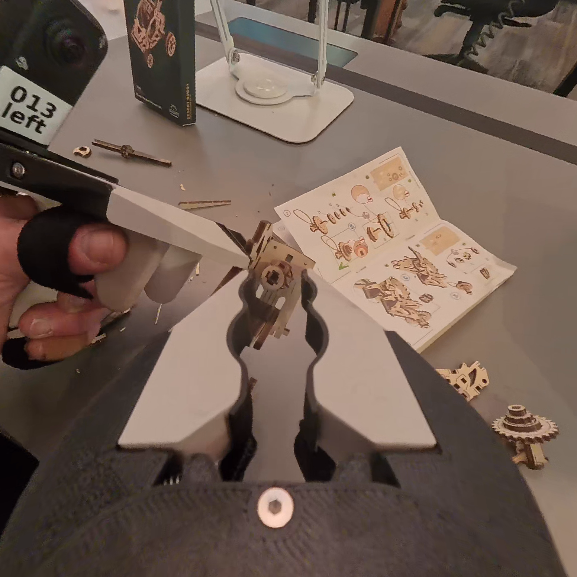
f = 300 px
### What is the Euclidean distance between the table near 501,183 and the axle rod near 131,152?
17.1 in

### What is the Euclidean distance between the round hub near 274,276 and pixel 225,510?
4.5 in

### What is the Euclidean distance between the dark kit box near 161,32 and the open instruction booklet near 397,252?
13.5 in

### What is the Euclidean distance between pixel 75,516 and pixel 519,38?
145.2 in

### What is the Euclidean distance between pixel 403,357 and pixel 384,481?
1.3 in

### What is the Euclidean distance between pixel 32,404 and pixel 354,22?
123.9 in

